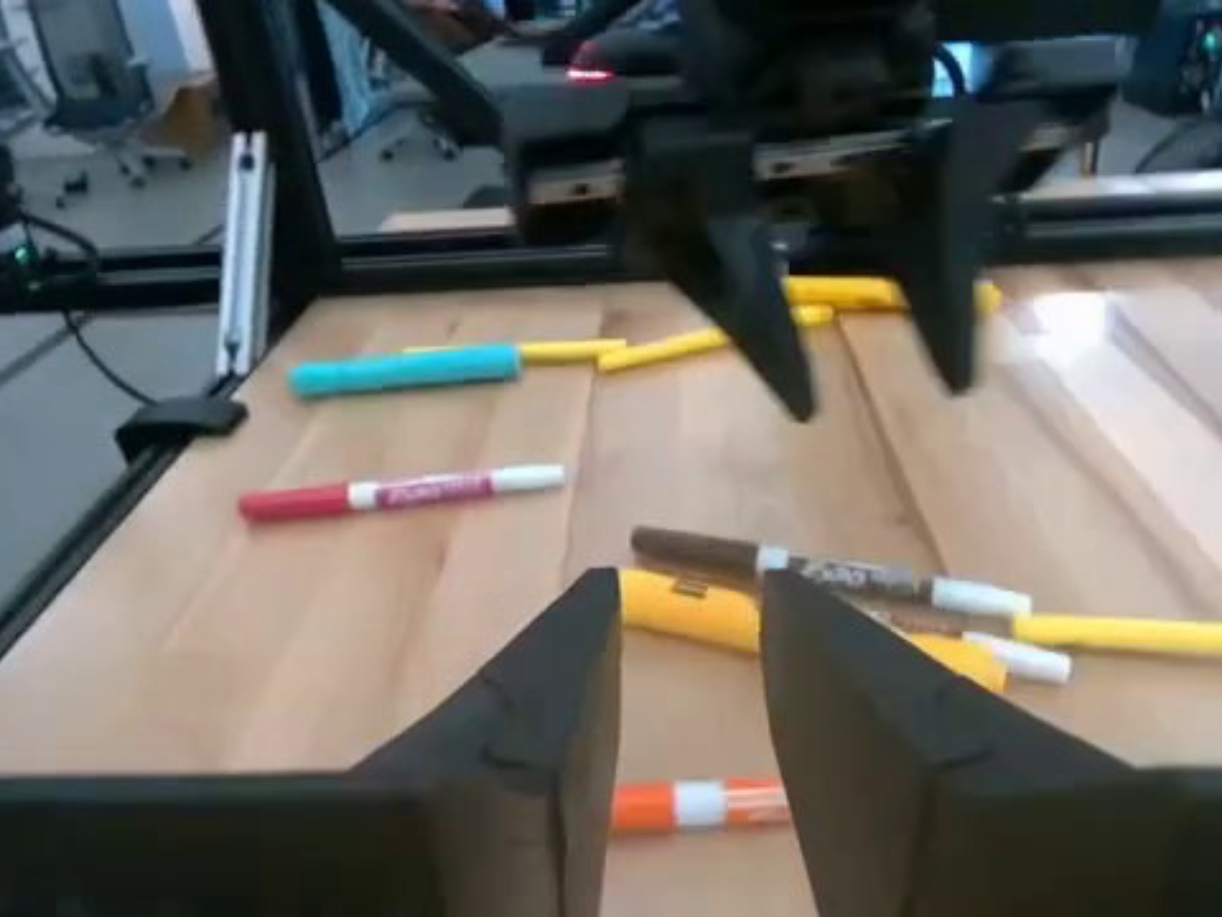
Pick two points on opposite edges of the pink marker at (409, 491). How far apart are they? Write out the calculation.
Physical size ~ 13.4 cm
Edge pixels: (240, 509), (564, 476)
Size in pixels = sqrt((564 - 240)**2 + (509 - 476)**2) = 326 px
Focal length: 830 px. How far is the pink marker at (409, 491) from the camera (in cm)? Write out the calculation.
Depth = focal length * physical size / size in pixels = 830 * 13.4 / 326 = 34.1 cm
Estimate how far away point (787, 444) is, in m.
0.37
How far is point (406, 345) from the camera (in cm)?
48.2
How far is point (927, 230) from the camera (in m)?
0.24
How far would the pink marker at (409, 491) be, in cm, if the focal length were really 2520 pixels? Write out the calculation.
Depth = focal length * physical size / size in pixels = 2520 * 13.4 / 326 = 103.6 cm
